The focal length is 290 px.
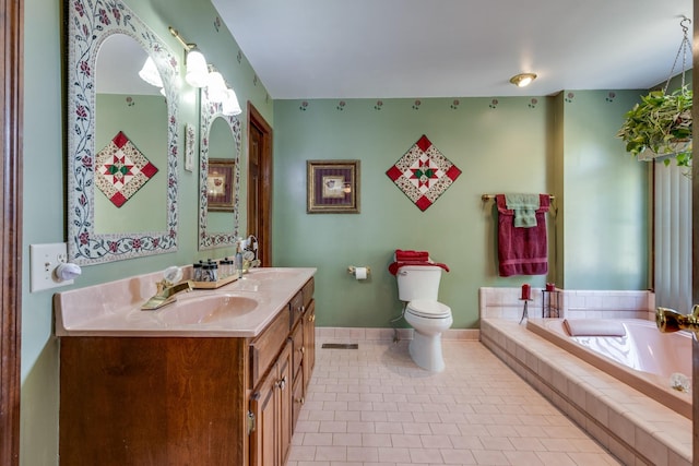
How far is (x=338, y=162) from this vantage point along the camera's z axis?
9.38ft

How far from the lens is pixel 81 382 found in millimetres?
800

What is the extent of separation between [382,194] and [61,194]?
235cm

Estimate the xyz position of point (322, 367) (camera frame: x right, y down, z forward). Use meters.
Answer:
(-0.21, 1.06, 2.32)

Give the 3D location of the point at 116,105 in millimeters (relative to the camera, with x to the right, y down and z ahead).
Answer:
(-788, -432, 991)

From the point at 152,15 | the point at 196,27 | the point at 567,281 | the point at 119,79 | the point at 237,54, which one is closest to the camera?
the point at 119,79

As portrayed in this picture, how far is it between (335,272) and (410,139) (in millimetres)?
1491

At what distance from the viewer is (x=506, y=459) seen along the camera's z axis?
1408 millimetres

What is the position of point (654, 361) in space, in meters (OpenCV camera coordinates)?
(2.28, 0.96, 2.19)

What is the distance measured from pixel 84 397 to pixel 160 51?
50.6 inches

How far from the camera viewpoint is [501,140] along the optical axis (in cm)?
284

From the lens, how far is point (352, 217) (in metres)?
2.88

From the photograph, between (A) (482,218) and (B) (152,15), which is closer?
(B) (152,15)

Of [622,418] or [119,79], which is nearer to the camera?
[119,79]

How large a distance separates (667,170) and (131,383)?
3780 millimetres

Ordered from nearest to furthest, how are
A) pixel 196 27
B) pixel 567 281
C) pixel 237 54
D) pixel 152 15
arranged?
pixel 152 15
pixel 196 27
pixel 237 54
pixel 567 281

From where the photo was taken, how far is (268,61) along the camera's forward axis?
89.0 inches

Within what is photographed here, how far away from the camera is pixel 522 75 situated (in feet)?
7.98

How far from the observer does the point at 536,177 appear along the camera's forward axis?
2842 mm

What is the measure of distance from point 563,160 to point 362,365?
2584 mm

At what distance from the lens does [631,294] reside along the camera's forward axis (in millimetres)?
2684

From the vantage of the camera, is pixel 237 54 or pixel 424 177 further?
pixel 424 177

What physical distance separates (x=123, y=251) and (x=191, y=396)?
1.90 ft
